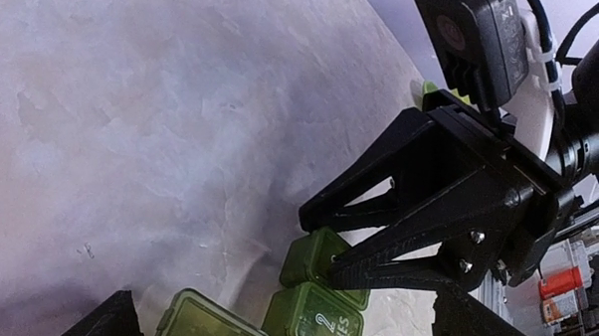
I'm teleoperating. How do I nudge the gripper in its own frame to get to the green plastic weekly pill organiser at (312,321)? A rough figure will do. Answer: Right by 0.01 m, down by 0.03 m and forward by 0.02 m
